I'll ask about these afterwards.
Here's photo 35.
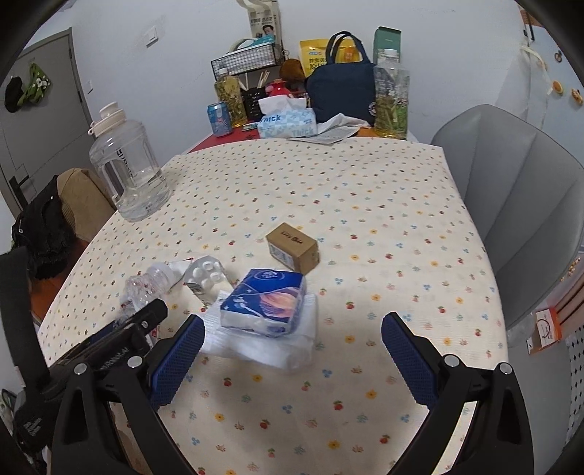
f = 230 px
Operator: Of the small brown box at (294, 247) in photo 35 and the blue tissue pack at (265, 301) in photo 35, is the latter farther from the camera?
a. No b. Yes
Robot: a. No
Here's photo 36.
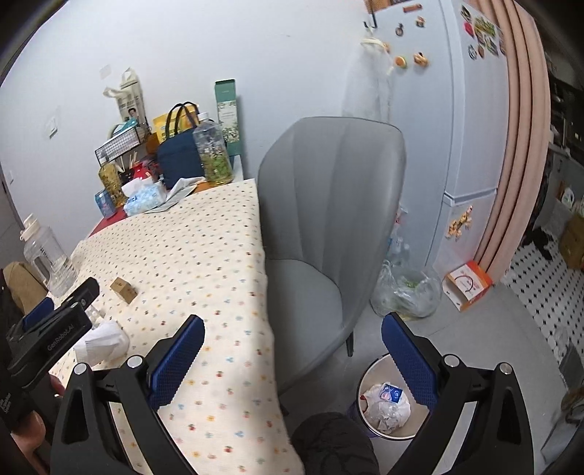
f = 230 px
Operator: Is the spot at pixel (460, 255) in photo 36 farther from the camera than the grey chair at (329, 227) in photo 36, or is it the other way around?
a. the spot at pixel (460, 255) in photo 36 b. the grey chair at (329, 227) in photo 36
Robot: a. the spot at pixel (460, 255) in photo 36
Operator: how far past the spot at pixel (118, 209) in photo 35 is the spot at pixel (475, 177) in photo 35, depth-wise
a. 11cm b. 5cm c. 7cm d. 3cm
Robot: c. 7cm
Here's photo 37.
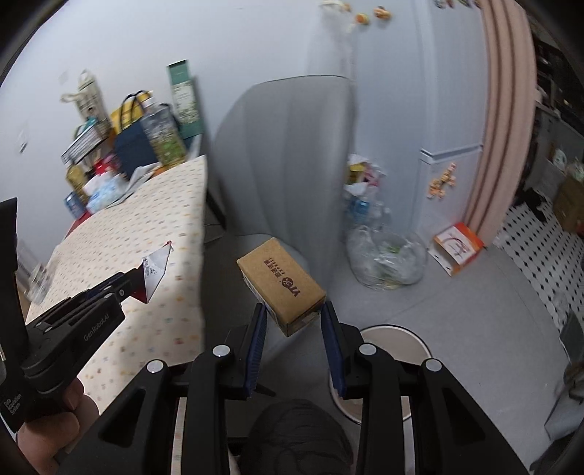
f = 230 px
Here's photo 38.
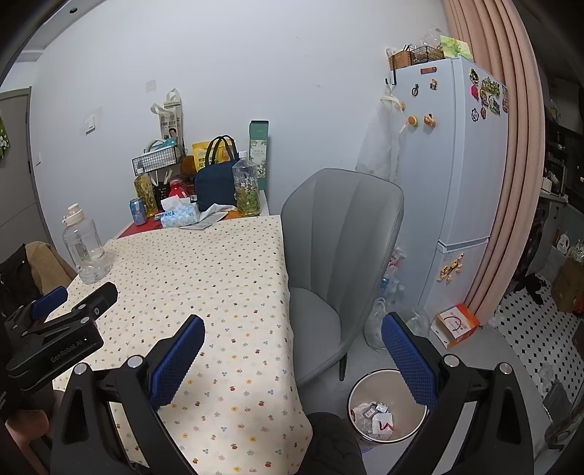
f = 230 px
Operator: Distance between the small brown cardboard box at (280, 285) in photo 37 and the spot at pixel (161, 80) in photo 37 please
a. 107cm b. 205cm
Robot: a. 107cm
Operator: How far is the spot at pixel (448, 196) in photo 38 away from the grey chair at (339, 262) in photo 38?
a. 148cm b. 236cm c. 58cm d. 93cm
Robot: c. 58cm
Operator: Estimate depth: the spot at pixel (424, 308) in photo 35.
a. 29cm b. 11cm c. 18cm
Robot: c. 18cm
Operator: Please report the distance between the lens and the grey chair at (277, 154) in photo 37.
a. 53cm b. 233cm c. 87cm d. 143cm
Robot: a. 53cm
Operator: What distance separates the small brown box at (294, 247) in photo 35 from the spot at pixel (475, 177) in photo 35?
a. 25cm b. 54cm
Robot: b. 54cm
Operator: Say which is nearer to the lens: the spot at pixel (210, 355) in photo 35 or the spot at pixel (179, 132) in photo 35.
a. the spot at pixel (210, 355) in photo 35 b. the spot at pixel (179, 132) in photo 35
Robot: a. the spot at pixel (210, 355) in photo 35
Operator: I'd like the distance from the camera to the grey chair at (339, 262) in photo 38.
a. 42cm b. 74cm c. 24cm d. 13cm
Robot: b. 74cm
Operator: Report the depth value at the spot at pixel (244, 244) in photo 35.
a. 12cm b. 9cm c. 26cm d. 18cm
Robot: c. 26cm
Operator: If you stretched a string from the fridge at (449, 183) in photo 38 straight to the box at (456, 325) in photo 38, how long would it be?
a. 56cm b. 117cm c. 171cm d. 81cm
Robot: d. 81cm
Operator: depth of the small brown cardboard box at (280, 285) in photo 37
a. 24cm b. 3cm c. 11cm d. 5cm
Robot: c. 11cm
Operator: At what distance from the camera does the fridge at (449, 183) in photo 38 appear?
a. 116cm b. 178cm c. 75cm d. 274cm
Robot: c. 75cm
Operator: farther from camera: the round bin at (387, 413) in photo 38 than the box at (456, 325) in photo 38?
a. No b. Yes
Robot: a. No
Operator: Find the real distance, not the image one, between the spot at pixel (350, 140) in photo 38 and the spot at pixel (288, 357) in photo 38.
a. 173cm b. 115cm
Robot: b. 115cm
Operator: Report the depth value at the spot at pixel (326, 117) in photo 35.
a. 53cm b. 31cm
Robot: a. 53cm
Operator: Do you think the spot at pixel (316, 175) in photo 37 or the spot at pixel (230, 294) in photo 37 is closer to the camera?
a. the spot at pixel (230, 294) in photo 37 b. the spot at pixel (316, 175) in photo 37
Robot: b. the spot at pixel (316, 175) in photo 37
